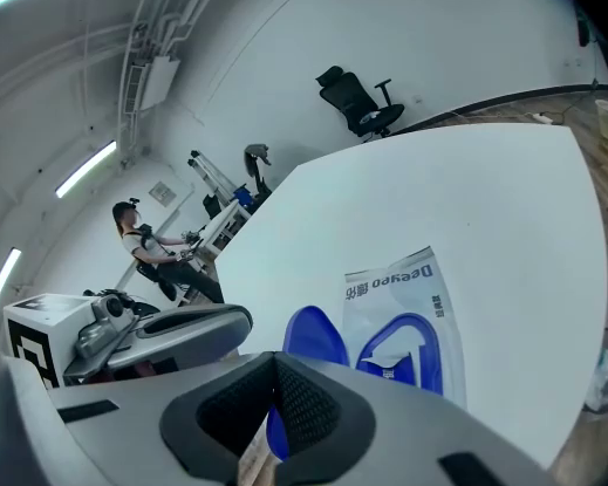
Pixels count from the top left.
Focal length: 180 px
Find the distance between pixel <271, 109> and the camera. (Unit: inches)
Approximately 87.3 in
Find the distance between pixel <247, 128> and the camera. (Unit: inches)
Approximately 97.9 in
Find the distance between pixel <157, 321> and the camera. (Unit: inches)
Approximately 4.3 in
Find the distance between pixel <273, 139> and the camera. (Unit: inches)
Approximately 101.3 in
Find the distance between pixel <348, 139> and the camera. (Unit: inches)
Approximately 92.3 in
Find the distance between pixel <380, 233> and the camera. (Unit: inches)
Approximately 10.1 in
